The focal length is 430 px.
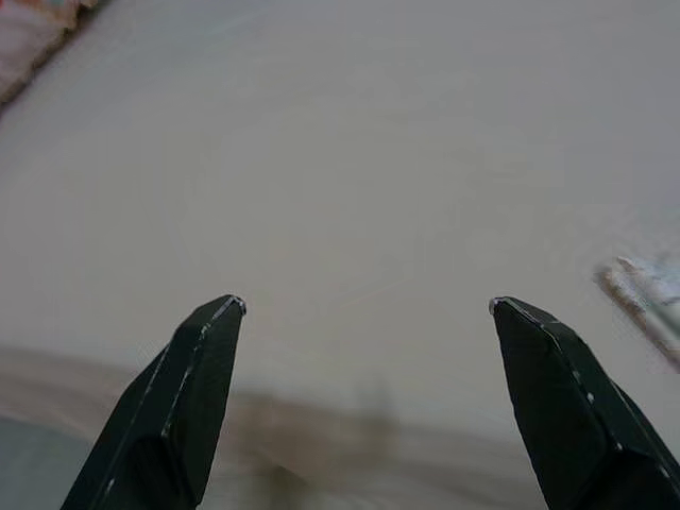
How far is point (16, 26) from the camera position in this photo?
1.651 ft

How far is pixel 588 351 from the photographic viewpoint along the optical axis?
0.080 metres

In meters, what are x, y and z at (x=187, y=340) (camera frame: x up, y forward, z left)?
(-0.017, 0.083, 0.031)

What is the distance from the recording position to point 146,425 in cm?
6.6

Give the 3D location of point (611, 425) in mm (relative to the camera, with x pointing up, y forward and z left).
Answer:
(-28, 67, -42)

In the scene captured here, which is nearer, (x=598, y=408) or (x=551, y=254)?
(x=598, y=408)

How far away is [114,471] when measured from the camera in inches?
2.39

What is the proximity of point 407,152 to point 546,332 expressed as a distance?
340mm

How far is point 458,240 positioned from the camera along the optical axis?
0.342 m

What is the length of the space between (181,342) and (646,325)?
30.9 centimetres

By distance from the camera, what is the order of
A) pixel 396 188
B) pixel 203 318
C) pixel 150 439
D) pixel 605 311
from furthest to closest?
pixel 396 188
pixel 605 311
pixel 203 318
pixel 150 439

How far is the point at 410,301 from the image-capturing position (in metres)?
0.318

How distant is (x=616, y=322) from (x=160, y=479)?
0.308 meters

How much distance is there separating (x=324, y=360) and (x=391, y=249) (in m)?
0.103

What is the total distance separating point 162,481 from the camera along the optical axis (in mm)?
70

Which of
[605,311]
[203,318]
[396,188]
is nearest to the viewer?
[203,318]

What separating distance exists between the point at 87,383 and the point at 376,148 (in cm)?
32.0

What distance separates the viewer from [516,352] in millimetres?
98

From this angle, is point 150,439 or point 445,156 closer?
point 150,439

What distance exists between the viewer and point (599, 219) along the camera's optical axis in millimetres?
338

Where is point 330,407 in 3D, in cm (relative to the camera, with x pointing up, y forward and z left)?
(-10.7, 29.1, 1.0)

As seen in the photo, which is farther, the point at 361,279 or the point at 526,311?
the point at 361,279

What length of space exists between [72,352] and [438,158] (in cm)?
35.1
